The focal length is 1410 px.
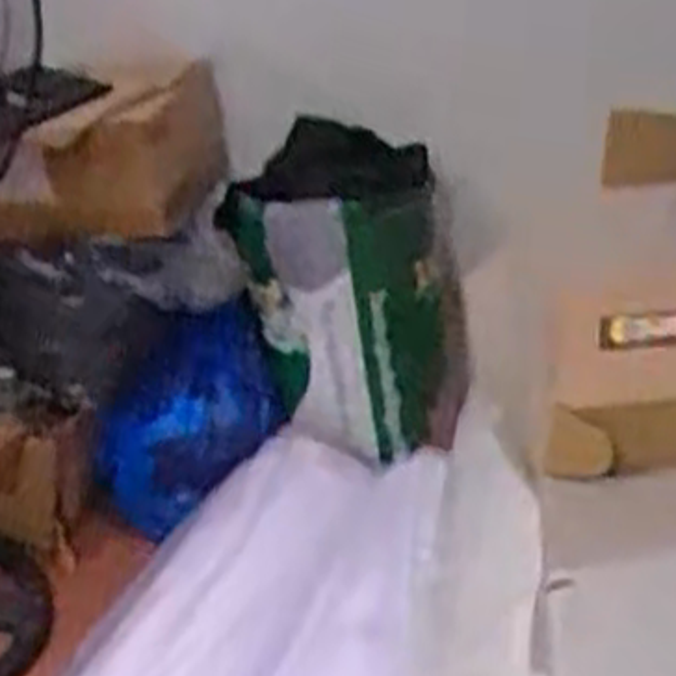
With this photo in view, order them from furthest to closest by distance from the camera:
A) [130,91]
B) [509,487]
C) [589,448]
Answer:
1. [130,91]
2. [509,487]
3. [589,448]

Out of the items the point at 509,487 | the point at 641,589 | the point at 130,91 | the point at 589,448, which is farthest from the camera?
the point at 130,91

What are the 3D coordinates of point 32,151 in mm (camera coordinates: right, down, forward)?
(-439, -269, 2006)

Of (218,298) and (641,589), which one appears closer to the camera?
(641,589)

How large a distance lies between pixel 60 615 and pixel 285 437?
41.5 cm

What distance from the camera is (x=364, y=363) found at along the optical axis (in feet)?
6.959

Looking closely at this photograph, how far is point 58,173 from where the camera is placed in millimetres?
2034

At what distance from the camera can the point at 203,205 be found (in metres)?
2.059

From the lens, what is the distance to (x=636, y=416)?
1235 mm

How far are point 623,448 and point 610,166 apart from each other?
0.814 meters

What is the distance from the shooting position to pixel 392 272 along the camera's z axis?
2.100 meters

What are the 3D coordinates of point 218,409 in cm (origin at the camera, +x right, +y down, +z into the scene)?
(-17.8, 10.6, 208.5)

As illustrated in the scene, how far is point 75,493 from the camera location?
84.91 inches

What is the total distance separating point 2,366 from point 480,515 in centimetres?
84.9

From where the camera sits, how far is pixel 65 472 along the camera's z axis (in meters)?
2.149

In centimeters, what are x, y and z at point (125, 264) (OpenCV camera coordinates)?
(-31.6, -10.9, 208.0)

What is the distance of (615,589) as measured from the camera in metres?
1.113

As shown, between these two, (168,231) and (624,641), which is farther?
(168,231)

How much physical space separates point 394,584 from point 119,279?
0.670 m

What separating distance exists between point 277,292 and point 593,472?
0.838 m

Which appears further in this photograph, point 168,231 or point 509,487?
point 168,231

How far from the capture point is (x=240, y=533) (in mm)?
2025

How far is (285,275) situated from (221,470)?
325mm
